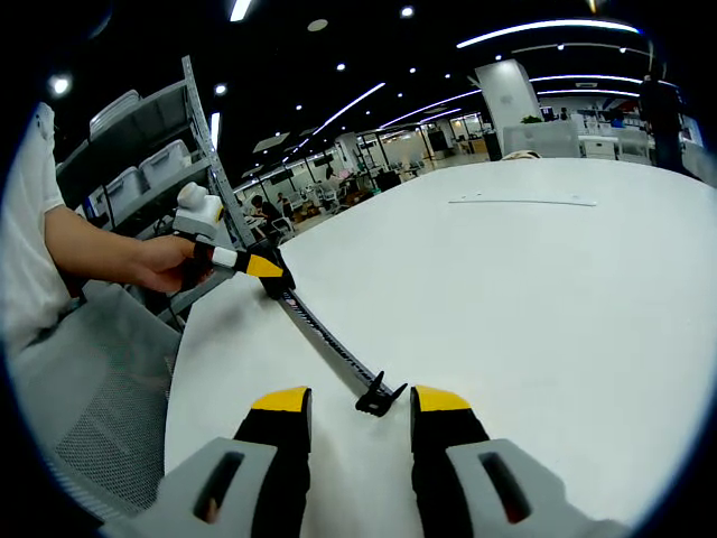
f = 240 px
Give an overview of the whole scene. This is a wide-angle view across a large white table in an open-plan office with a dark ceiling and bright strip lights. A person's arm at the left holds a yellow-tipped device near a long thin strip on the table, with shelves holding bins behind it. Desks, chairs and a few people are visible in the background.
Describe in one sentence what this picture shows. A gripper's two yellow-tipped fingers reach over a white table toward a thin dark strip with a black end piece, while a person at the left holds another yellow-tipped device at the strip's far end.
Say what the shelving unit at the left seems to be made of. Grey metal
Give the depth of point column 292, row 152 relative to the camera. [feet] 16.9 feet
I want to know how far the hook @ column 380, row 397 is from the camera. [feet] 0.4 feet
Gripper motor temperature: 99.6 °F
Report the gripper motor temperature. 99.6 °F
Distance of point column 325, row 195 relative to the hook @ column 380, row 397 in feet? 18.4 feet
